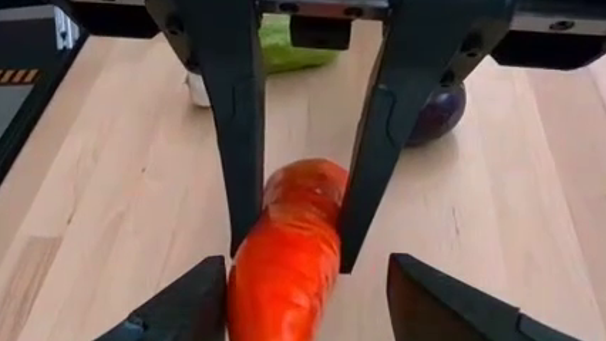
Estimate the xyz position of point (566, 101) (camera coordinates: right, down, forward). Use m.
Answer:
(0.215, -0.056, 0.405)

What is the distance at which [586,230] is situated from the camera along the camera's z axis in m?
0.323

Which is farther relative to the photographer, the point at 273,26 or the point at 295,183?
the point at 273,26

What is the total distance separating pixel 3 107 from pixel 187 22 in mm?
2237

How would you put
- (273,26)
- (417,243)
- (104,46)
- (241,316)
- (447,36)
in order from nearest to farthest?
(241,316) < (447,36) < (417,243) < (273,26) < (104,46)

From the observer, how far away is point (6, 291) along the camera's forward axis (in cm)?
32.8

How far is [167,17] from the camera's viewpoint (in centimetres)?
13.1

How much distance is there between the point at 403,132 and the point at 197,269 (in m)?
0.067

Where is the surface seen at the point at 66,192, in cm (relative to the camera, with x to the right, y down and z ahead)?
(-21.0, 1.9, 39.0)

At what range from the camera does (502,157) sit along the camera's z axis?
1.220ft

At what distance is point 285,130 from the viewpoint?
415 mm

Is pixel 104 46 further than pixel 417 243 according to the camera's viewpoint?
Yes

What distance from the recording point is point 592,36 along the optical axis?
0.154 meters

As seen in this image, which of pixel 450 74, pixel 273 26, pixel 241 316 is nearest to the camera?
pixel 241 316

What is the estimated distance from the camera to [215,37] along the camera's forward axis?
0.417 feet

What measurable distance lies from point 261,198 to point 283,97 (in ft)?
1.059

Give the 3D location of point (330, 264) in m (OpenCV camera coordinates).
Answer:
(0.006, 0.022, 0.106)

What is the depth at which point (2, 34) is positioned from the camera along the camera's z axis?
7.784ft

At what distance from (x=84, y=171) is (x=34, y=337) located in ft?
0.517

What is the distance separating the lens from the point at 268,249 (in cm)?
9.9

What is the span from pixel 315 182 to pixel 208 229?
224mm

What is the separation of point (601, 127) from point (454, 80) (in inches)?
11.45

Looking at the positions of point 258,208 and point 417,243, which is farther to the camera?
point 417,243
